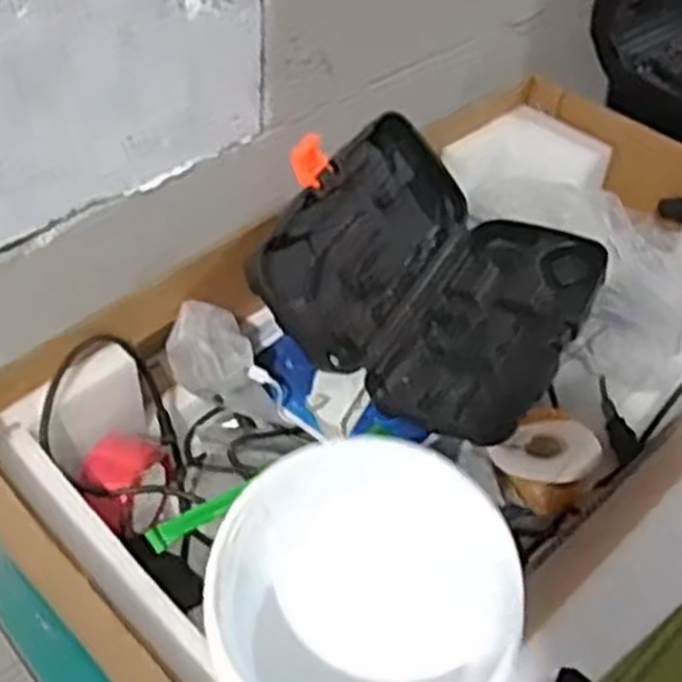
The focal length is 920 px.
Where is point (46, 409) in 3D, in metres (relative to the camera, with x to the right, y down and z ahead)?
(-0.219, 0.050, 0.684)

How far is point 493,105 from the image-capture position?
1.011 metres

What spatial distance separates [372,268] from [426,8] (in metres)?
0.262

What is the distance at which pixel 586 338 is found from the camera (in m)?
0.896

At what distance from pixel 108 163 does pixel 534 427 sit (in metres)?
0.433

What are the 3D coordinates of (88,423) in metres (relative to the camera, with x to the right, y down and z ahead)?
(-0.210, 0.068, 0.764)

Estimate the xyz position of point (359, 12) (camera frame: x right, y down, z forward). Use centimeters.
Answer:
(1.6, -29.6, 82.7)

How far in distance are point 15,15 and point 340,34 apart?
0.318 meters

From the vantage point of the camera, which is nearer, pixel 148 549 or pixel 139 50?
pixel 148 549

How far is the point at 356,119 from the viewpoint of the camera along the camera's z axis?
89.4 centimetres

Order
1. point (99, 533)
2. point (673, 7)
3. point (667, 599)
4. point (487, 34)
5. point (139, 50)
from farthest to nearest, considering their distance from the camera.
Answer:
1. point (673, 7)
2. point (487, 34)
3. point (667, 599)
4. point (139, 50)
5. point (99, 533)

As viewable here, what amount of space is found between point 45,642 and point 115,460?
0.522 feet

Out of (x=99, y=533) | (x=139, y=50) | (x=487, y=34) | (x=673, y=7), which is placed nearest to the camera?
(x=99, y=533)

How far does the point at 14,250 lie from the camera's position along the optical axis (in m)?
0.714

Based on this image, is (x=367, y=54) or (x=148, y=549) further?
(x=367, y=54)

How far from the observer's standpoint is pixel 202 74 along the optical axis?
0.750 meters

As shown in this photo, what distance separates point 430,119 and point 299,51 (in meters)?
0.190

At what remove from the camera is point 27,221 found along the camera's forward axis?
2.315ft

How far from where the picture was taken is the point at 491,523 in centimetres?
38.1

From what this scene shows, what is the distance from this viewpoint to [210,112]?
2.561ft

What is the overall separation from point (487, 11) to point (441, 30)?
66mm

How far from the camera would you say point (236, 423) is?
82.8 centimetres
